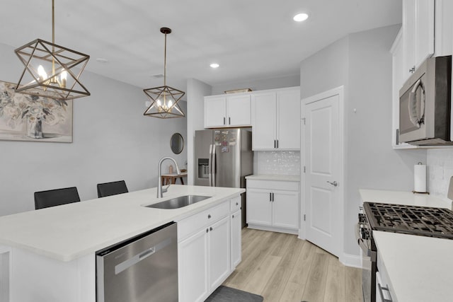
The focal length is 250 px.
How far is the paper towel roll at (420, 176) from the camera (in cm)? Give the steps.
Edges: (420, 162), (420, 193)
Actual span ≈ 29.4 cm
Span in the image = 193 - 162 = 31 px
Depth = focal length · actual span / span in the image = 250 · 29.4 / 31 = 237.1 cm
